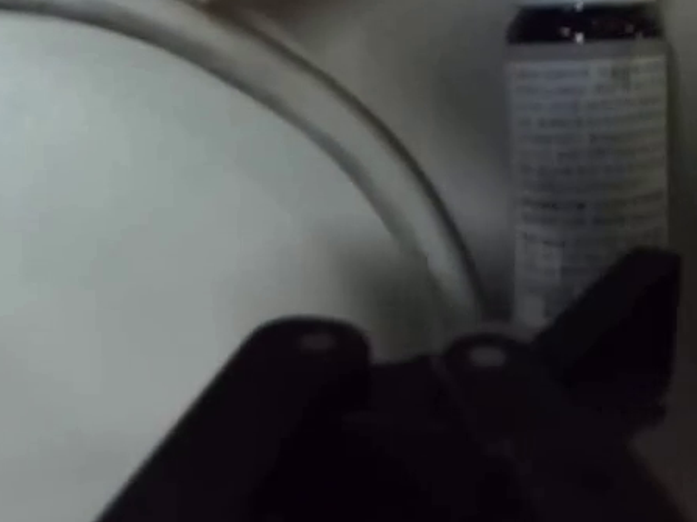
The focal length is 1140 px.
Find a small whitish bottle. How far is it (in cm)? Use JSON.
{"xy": [583, 42], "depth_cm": 16.5}
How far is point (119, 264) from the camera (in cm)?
16.8
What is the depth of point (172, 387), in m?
0.17
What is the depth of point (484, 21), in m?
0.18
